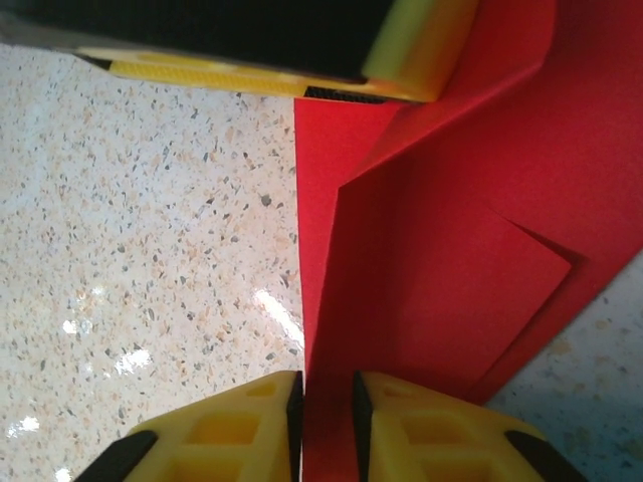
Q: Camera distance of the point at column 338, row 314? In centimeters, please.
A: 9.5
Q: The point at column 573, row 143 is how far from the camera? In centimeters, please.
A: 7.4
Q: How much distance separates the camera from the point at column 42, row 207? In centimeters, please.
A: 18.4
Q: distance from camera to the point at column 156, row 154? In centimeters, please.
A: 14.4
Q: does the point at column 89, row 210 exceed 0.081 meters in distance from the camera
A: Yes.
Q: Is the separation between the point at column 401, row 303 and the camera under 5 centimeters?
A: No.
